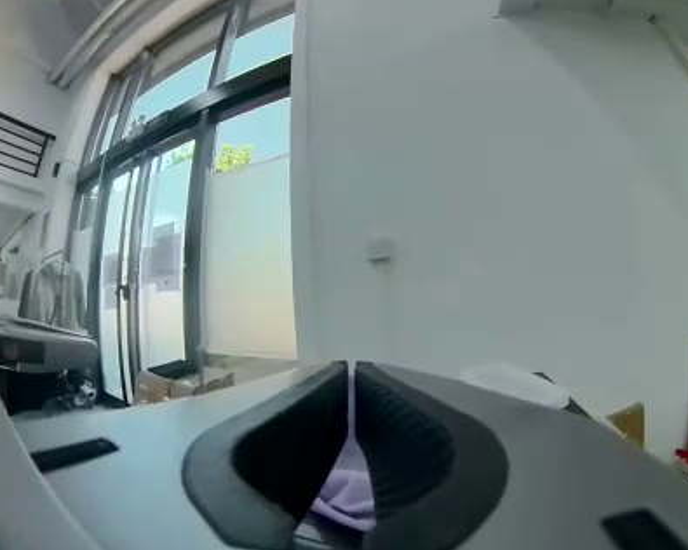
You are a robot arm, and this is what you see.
estimated depth of the point at (x=162, y=361):
6 feet.
spatial distance the point at (x=213, y=181) to the point at (x=458, y=98):
6 feet.
the point at (x=213, y=181) or the point at (x=458, y=98) in front:
The point at (x=458, y=98).
range to the point at (x=236, y=6):
6 feet.
nearer to lens (the point at (x=195, y=204) / the point at (x=445, y=249)):
The point at (x=445, y=249).
viewer distance to the point at (x=208, y=63):
7 feet.
